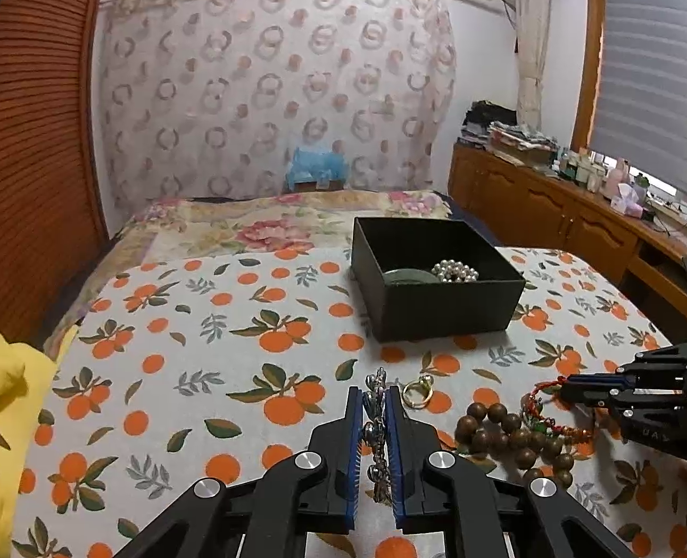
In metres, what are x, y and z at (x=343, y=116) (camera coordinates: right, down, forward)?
(-0.020, -1.065, 1.952)

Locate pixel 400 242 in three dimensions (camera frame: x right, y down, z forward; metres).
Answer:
(0.061, -0.040, 0.349)

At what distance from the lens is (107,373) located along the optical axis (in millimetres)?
211

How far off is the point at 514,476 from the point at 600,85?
2248 millimetres

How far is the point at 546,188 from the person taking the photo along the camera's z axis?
1.408m

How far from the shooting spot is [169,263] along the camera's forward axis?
1.165ft

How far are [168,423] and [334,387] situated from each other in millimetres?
120

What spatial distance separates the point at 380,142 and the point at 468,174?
64.1cm

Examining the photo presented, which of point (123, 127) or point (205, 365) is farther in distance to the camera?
point (123, 127)

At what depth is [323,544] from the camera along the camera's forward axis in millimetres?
126

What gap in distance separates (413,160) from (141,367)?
2.208m

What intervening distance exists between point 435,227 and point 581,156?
1.830 metres

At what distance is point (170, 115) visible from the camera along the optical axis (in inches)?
64.98

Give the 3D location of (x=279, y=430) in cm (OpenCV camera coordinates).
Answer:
(-4.2, 9.3, 18.7)

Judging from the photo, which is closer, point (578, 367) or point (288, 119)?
point (578, 367)

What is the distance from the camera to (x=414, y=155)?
83.59 inches

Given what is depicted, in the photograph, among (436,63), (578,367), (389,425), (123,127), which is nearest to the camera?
(389,425)

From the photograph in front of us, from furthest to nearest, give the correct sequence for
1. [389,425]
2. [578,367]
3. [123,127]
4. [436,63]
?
[436,63] → [123,127] → [578,367] → [389,425]

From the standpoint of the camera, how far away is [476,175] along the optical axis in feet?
6.569

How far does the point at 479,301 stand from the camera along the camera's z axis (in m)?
0.251

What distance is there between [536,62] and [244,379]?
243.3 cm

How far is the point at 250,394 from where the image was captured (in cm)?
21.0

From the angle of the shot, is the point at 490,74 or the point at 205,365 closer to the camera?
the point at 205,365
